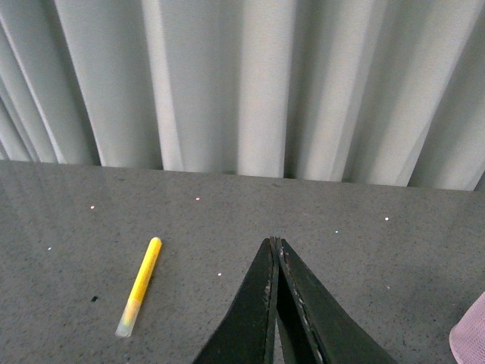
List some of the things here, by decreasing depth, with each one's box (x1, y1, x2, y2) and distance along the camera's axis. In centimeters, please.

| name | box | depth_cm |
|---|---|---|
| gray curtain | [0, 0, 485, 190] | 51.0 |
| yellow marker | [115, 237, 162, 337] | 31.3 |

